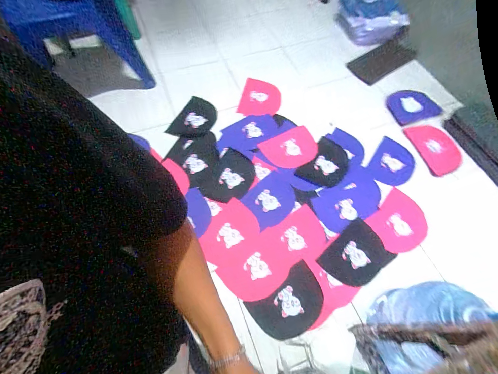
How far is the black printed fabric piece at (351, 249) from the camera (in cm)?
106.0
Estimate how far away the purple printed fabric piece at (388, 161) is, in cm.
129.0
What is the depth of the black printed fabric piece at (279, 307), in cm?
96.3
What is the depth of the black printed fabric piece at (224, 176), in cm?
121.0
